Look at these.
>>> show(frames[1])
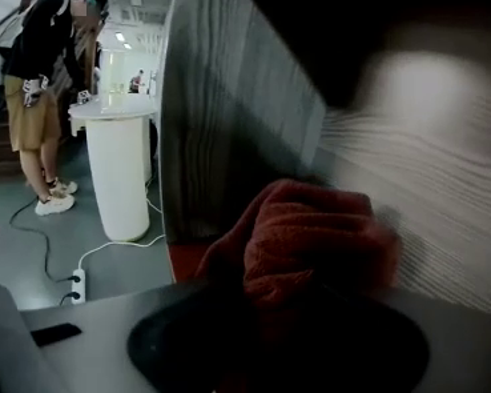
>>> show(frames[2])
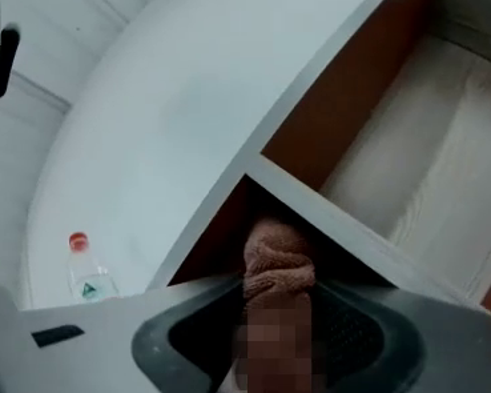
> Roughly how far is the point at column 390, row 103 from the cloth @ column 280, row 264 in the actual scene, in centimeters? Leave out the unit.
22.4
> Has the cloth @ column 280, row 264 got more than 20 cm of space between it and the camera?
no
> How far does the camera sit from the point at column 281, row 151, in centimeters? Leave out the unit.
10.4
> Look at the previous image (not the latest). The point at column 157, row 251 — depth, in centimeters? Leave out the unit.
113.5
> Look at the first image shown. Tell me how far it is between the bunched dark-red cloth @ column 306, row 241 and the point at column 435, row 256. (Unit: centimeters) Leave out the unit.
8.6
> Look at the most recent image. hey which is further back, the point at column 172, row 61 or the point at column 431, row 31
point at column 172, row 61
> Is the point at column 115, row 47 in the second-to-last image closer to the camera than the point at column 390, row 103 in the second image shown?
no
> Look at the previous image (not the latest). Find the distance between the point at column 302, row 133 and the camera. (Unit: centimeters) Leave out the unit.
15.7
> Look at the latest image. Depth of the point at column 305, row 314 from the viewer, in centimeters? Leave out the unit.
9.0
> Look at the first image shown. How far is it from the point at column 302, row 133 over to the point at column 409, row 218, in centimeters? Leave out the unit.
10.3
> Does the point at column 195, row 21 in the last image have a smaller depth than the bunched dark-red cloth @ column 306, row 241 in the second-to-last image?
no
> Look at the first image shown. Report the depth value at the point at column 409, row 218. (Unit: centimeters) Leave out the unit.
10.4
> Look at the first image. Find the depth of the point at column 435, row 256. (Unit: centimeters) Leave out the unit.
8.9
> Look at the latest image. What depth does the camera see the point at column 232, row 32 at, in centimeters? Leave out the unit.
34.6
